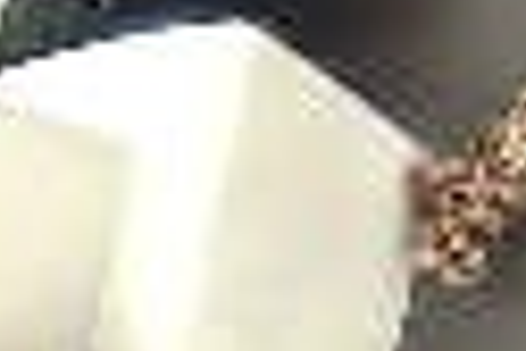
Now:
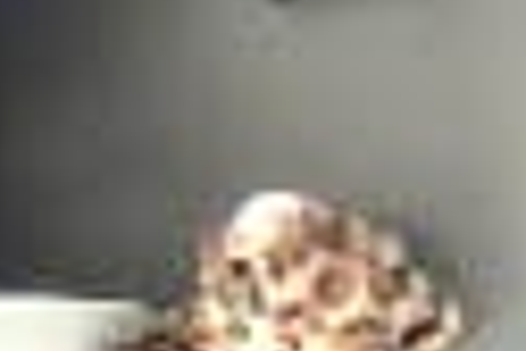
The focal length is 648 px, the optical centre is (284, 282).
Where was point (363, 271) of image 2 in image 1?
out of view
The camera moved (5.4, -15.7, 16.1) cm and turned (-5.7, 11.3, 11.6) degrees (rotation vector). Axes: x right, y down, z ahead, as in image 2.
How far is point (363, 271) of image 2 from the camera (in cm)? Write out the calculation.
Match in image 1: out of view, so can't triangulate
Estimated depth ≈ 19.7 cm
